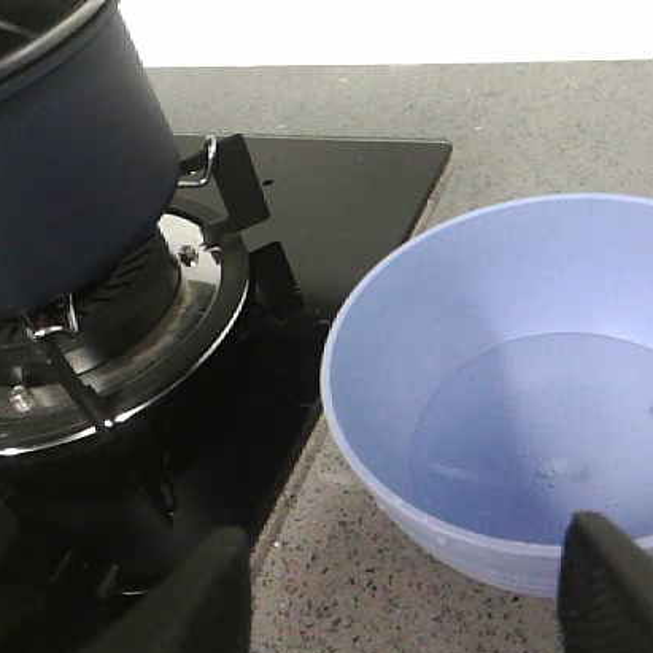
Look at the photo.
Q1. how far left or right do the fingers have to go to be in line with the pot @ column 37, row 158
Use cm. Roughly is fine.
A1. Probably 13 centimeters left.

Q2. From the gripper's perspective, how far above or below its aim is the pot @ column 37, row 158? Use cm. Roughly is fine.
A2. Shift 4 centimeters up to line up.

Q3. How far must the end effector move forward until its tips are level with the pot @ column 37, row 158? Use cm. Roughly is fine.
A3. Around 18 centimeters forward.

